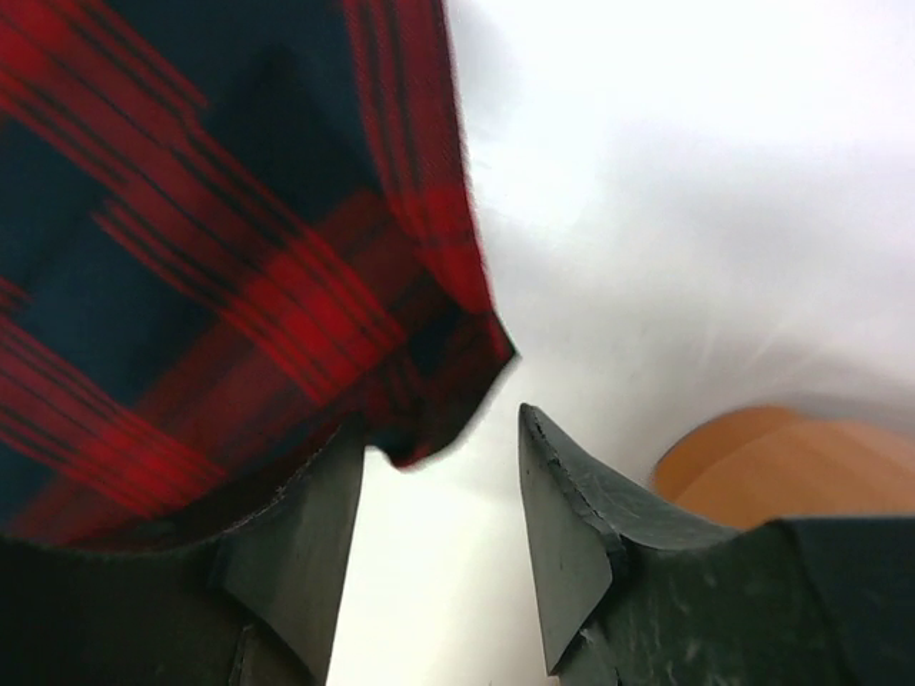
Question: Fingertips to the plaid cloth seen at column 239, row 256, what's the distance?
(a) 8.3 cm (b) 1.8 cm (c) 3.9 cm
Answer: a

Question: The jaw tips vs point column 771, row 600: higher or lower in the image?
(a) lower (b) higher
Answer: b

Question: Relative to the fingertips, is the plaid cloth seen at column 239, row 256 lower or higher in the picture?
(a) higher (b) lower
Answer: a

